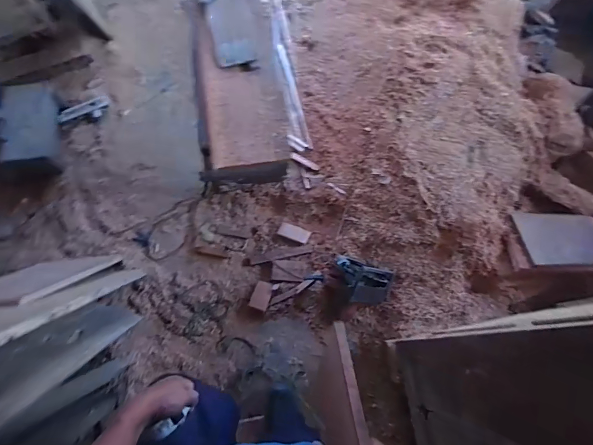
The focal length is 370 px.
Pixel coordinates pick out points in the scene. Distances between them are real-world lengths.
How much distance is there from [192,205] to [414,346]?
1.092 m

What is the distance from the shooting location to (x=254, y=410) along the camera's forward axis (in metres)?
1.409

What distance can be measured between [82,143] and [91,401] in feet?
3.763

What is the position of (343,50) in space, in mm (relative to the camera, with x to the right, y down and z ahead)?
(233, -849, 1840)

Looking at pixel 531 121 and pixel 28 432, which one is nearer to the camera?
pixel 28 432

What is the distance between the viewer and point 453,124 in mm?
1548

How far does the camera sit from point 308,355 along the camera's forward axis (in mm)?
1453

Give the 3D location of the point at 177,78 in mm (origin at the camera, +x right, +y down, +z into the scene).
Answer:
(-577, -698, 1851)

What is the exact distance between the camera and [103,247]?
5.505ft

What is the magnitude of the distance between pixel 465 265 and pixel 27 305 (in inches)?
56.08

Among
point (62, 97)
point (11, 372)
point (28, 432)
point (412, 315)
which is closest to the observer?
point (11, 372)

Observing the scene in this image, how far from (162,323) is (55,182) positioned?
87.4cm

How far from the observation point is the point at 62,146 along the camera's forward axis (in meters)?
1.795

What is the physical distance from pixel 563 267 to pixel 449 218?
457 millimetres

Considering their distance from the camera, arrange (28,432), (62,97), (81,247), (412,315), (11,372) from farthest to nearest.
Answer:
1. (62,97)
2. (81,247)
3. (412,315)
4. (28,432)
5. (11,372)

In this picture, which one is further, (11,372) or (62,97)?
(62,97)

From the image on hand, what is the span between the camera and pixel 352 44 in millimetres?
1835

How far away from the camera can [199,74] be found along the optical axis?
1339 mm

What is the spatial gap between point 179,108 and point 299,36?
2.458ft

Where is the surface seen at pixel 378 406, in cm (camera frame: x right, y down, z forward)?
(31.2, 70.2, 141.2)

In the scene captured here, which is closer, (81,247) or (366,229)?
(366,229)

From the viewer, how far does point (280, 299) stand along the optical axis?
151.2cm

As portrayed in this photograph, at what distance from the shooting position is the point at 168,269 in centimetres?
164.1
